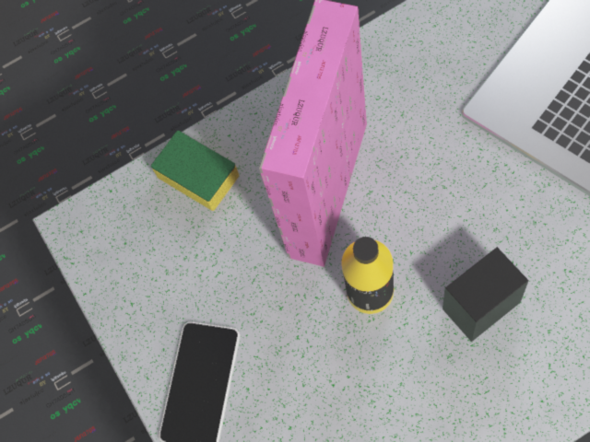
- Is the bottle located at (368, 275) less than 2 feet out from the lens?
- No.
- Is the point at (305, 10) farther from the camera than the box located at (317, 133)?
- Yes.
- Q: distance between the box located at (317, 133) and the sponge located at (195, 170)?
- 1.1 feet.
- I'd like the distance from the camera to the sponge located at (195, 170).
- 4.4 feet.
